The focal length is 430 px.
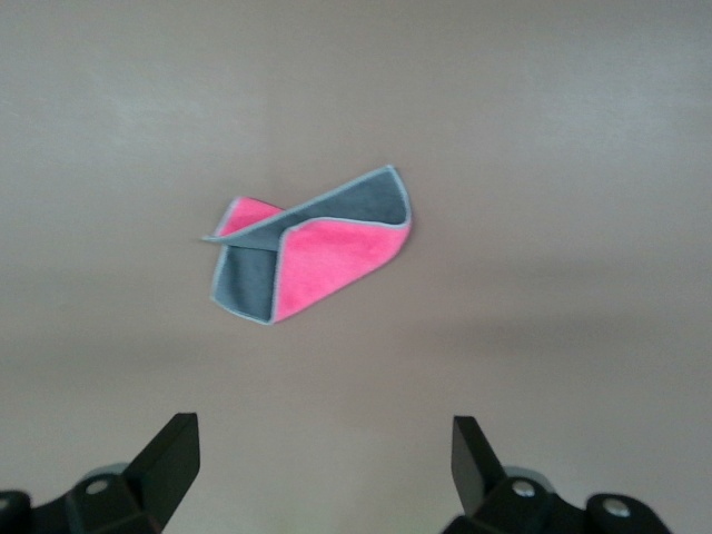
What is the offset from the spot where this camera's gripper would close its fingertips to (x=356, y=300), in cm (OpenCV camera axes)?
(0.8, -1.9, 37.8)

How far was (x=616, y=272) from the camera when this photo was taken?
531 millimetres

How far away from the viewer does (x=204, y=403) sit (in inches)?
22.49

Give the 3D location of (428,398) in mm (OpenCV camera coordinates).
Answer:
(92, 172, 568)

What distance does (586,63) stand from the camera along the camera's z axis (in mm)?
482

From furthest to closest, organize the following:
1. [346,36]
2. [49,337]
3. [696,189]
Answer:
[49,337], [696,189], [346,36]

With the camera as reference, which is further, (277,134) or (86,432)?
(86,432)

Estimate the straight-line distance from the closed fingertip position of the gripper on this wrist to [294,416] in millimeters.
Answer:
440

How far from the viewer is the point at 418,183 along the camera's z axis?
1.677 feet

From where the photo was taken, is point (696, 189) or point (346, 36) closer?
point (346, 36)

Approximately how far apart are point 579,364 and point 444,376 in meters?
0.17

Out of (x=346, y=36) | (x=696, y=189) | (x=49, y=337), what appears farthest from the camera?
(x=49, y=337)

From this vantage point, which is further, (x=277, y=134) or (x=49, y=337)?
(x=49, y=337)

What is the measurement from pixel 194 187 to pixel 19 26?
25.3 centimetres

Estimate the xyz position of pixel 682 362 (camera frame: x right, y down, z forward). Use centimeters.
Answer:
(42.0, 12.1, 55.3)

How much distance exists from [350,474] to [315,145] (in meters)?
0.44

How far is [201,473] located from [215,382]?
0.463 feet

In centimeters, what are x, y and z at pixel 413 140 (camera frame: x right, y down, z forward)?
(6.3, -14.9, 50.1)

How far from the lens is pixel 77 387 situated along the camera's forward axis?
567 millimetres

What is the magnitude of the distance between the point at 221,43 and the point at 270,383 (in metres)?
0.41

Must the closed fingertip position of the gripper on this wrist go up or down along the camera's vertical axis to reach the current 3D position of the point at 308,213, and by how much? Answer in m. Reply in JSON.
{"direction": "up", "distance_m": 0.126}

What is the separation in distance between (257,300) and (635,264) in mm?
472

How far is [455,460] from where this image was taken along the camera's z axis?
145 millimetres

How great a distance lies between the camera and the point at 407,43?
18.86 inches

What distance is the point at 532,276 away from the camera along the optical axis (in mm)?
533

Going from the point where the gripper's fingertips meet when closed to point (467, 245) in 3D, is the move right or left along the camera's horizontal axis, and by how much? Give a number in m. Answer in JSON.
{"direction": "right", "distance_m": 0.144}

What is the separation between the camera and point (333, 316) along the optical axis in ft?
1.79
